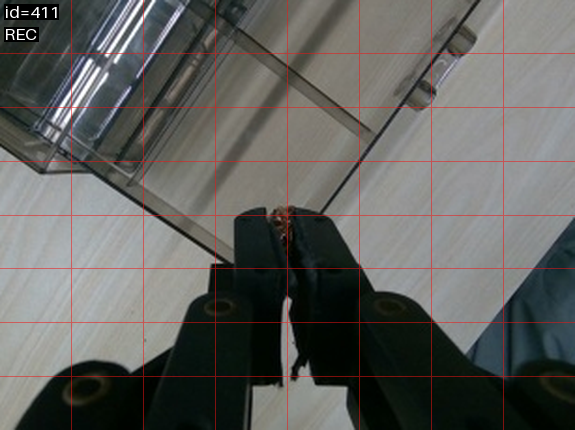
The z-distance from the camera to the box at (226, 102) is 23.5 cm.
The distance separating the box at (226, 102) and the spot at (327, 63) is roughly 6.3 cm.
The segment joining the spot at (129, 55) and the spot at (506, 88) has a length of 22.0 cm.
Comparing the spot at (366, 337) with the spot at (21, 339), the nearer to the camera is the spot at (366, 337).
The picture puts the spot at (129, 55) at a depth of 22.6 cm.
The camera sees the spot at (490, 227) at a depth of 25.7 cm.
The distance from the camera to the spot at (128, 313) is 24.3 cm.
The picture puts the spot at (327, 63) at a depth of 23.7 cm.
